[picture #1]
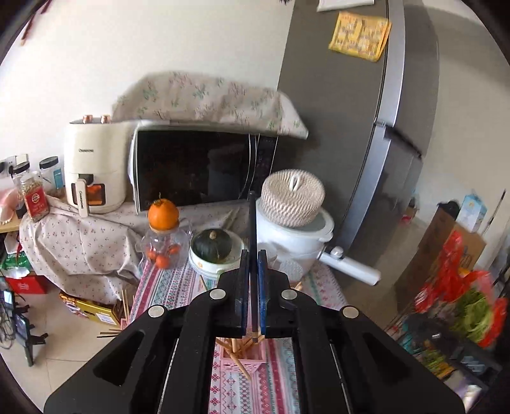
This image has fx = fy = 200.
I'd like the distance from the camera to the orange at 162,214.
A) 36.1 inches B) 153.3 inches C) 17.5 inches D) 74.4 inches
C
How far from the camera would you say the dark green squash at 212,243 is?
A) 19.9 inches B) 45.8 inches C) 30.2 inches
A
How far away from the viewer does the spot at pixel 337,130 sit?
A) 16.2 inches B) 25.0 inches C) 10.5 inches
B
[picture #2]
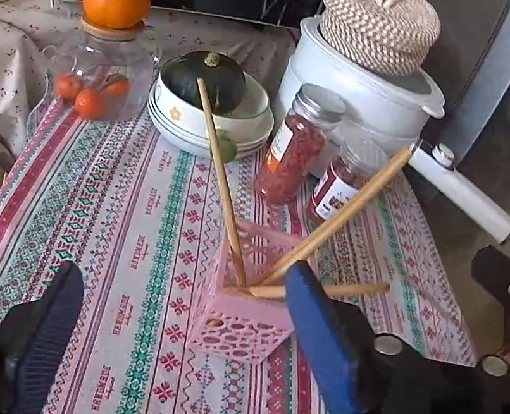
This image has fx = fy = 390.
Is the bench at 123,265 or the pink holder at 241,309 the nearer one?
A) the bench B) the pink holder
B
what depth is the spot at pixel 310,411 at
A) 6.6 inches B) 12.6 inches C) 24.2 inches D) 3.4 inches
B
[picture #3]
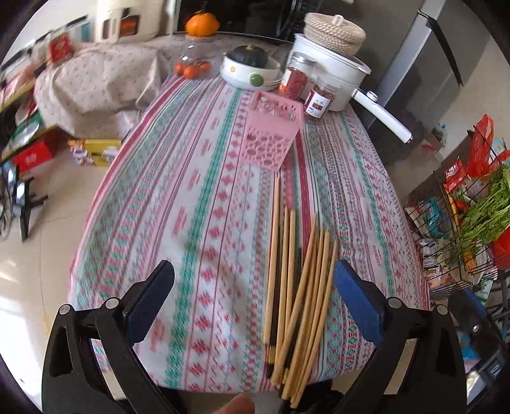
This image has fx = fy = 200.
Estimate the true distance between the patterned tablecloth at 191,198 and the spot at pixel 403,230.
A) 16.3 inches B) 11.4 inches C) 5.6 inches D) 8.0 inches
A
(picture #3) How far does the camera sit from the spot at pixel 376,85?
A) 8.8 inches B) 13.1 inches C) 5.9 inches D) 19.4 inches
D
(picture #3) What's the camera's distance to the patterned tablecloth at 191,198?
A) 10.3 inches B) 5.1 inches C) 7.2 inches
A
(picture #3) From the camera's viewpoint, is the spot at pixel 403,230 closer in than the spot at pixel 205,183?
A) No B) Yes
A
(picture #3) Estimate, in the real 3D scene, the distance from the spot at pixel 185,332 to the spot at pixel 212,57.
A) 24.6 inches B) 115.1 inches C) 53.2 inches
A
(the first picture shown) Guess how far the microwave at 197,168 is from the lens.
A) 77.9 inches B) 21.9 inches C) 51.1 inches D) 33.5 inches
B
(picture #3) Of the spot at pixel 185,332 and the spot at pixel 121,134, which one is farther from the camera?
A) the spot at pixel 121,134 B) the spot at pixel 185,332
A
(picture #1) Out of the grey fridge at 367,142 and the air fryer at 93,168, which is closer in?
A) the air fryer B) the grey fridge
A
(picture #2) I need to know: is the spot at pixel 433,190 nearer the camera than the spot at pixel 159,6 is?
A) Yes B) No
B
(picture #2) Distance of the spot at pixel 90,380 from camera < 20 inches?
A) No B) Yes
B
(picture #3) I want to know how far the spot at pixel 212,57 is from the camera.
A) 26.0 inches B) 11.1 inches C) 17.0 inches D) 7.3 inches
C
